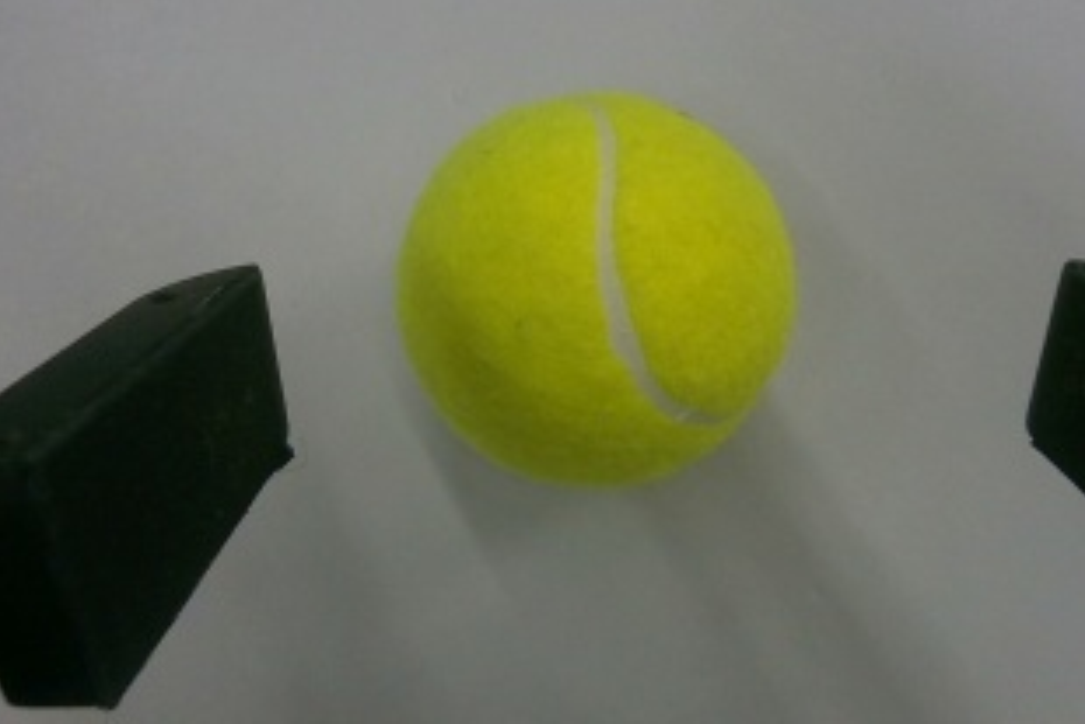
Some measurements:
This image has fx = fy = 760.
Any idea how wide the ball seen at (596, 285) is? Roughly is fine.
6 cm
